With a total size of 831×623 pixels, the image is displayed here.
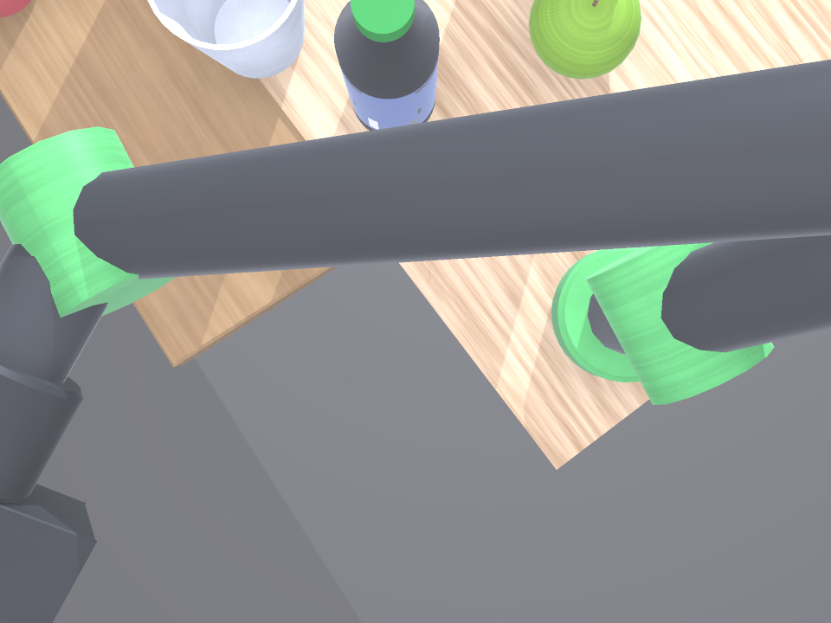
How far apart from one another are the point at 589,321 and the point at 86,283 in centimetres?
30.3

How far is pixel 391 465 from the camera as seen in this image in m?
1.476

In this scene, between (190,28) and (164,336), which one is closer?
(190,28)

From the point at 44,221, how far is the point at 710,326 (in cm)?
29.9

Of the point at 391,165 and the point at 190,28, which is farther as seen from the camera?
the point at 190,28

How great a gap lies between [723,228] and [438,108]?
36.0cm

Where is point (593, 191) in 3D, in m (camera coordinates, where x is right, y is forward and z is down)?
(0.055, 0.280, -0.037)

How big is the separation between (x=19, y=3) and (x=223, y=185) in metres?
0.338

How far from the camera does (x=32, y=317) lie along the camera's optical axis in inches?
15.95

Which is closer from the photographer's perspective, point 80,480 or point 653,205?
point 653,205

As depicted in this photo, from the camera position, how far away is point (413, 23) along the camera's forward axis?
17.65 inches

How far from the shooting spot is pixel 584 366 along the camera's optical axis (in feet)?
1.874

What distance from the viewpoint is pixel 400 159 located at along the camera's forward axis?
0.315 meters

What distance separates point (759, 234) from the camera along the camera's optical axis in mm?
272

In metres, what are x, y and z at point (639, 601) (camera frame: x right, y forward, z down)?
(0.363, 1.472, 0.471)

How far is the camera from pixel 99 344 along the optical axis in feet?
4.858

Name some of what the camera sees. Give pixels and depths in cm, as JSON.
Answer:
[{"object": "bottle", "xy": [389, 61], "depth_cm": 45.8}]

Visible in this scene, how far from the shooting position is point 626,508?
4.835ft
